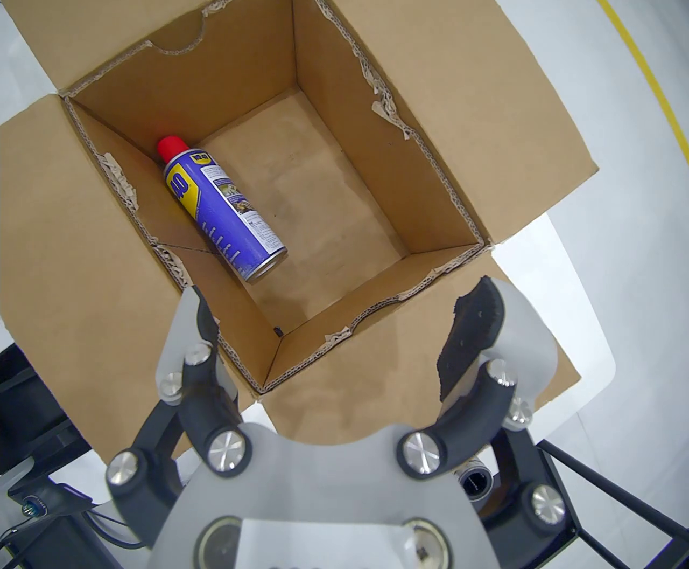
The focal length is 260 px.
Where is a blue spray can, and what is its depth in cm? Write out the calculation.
Position in the image: (206, 192)
Edge pixels: (196, 220), (236, 188)
Size in pixels = sqrt((236 - 196)^2 + (220 - 188)^2) = 51 px
Real size ≈ 5.9 cm
Distance = focal length * real size / size in pixels = 260 * 5.9 / 51 = 30.1 cm
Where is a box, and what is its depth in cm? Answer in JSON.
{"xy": [393, 145], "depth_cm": 24.2}
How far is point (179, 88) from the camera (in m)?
0.251
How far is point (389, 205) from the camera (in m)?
0.334
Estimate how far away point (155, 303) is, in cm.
18.9
